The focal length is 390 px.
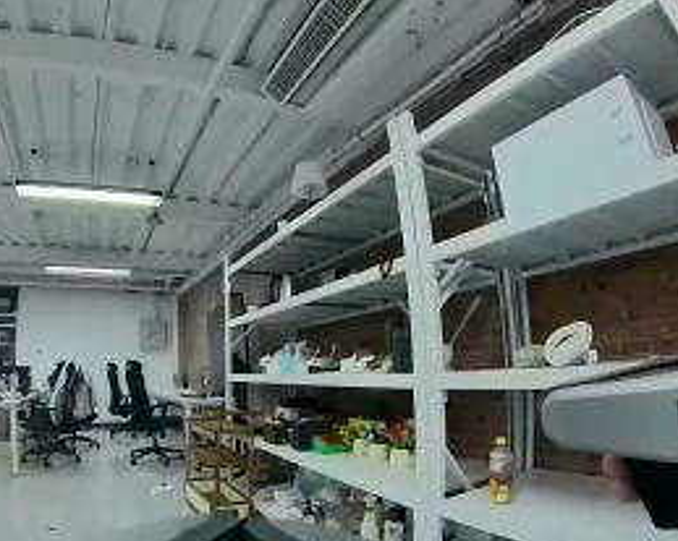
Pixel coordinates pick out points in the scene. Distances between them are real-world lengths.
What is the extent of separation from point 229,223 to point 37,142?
220.8 cm

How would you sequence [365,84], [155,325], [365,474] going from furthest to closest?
[155,325], [365,84], [365,474]

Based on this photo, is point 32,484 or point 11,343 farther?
point 11,343

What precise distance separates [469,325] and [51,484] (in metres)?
3.528

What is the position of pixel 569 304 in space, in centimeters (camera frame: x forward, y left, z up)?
(159.7, -95.1, -11.9)

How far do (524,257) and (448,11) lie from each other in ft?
3.727

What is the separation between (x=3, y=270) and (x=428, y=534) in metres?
5.873

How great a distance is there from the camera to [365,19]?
1.860 m

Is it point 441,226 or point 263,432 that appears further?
point 263,432

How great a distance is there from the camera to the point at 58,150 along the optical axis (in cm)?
266.9

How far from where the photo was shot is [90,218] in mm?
3992

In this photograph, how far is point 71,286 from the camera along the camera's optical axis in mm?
4830

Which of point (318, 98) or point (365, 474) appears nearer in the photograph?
point (365, 474)

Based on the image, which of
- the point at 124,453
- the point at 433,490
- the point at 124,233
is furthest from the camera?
the point at 124,233

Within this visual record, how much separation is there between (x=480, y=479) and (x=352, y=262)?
1.616 metres

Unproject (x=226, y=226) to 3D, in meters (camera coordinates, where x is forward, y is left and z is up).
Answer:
(4.816, 1.388, 0.585)

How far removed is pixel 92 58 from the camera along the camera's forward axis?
174.8 centimetres

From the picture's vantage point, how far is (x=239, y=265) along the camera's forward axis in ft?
9.379

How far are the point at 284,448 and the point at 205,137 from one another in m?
2.426

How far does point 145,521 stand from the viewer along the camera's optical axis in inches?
82.22

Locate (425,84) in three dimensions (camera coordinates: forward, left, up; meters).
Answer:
(2.181, -0.506, 1.025)

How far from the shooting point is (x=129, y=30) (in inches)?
72.52

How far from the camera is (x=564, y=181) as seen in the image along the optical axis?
1.077m
